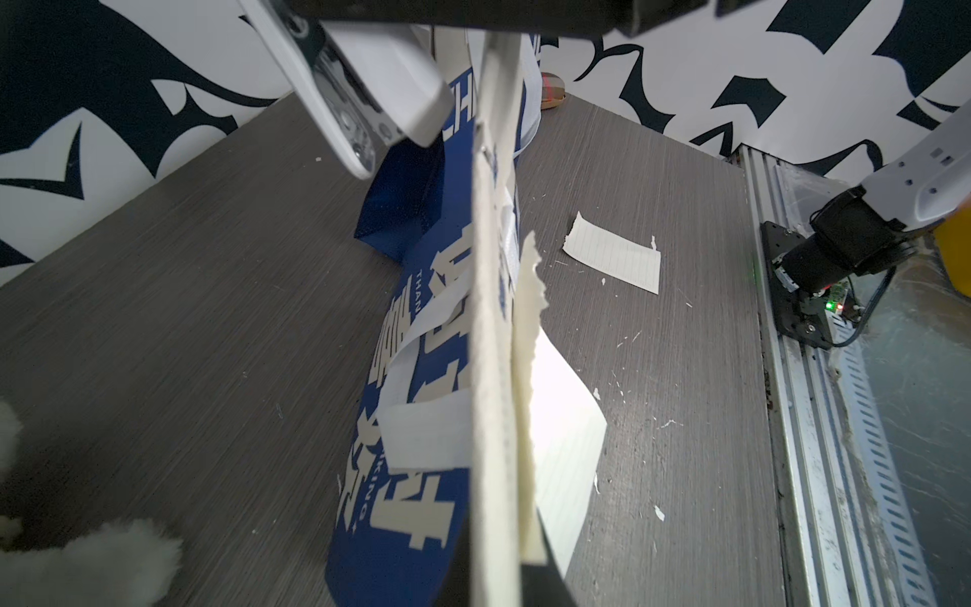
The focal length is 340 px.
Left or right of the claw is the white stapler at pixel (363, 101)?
left
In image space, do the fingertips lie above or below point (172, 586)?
above
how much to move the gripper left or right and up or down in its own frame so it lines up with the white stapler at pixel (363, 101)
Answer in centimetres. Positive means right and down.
-4.2, -9.0
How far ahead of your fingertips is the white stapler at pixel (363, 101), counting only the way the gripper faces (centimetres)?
5.9
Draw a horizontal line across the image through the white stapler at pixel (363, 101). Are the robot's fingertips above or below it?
below
